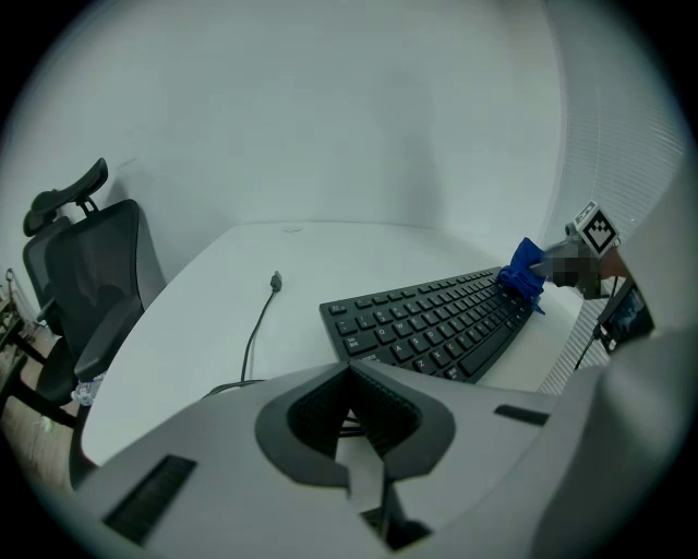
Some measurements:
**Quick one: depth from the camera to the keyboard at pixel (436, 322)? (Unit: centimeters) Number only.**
14.8

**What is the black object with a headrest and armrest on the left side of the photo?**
It is an office chair.

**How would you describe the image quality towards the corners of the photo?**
The corners are dark and the view is curved, as with a wide-angle fisheye lens.

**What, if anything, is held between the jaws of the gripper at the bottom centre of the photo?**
Nothing visible

